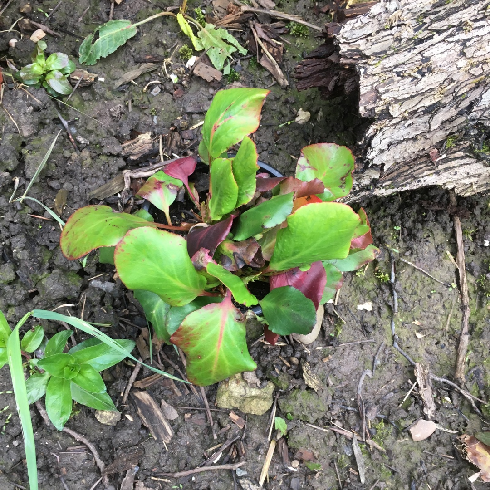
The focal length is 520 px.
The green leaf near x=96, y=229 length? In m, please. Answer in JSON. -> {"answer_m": 0.090}
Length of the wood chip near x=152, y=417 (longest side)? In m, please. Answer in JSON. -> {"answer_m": 0.076}
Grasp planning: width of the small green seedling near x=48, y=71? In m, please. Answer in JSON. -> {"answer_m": 0.064}
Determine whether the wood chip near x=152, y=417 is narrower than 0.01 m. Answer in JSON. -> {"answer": false}
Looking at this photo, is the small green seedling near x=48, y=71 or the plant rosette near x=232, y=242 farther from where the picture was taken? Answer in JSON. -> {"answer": "small green seedling"}
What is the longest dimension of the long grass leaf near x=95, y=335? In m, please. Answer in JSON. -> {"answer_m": 0.174}
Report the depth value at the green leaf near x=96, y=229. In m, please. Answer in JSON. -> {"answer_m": 0.526}
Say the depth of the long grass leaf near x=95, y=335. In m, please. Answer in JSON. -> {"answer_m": 0.540}
